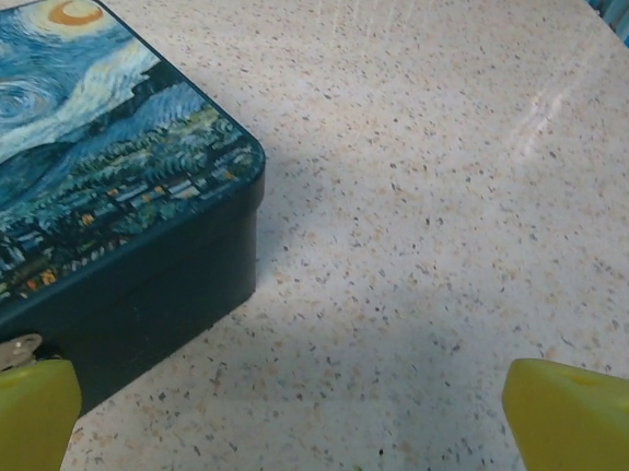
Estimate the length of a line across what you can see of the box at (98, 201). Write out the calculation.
True size: about 15.2 cm
Edge pixels: (98, 1), (98, 402)
Size in the image = 402 - 1 = 401 px
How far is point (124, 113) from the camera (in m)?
0.130
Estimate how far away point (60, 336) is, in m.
0.106
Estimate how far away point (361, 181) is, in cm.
22.6
